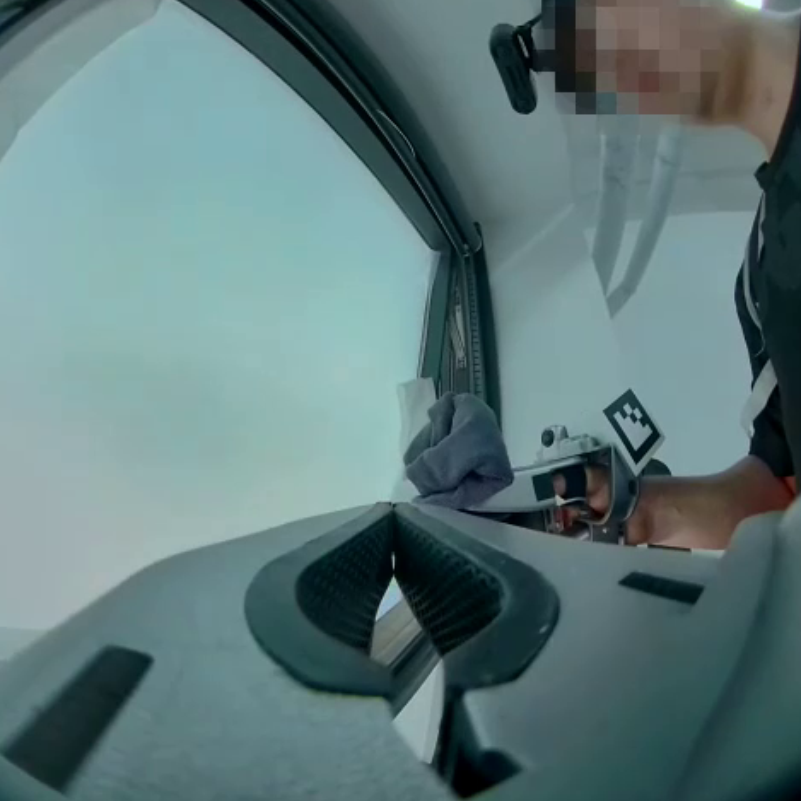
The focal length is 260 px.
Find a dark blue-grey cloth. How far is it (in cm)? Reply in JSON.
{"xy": [455, 461], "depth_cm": 15.4}
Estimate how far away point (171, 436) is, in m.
0.20
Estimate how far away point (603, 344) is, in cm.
43.5
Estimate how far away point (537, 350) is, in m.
0.51
